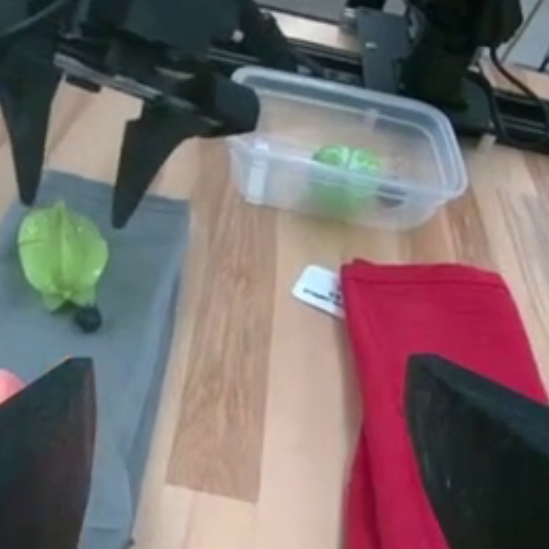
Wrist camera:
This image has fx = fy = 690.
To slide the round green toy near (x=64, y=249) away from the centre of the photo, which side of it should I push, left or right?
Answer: right
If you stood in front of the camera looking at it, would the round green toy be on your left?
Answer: no
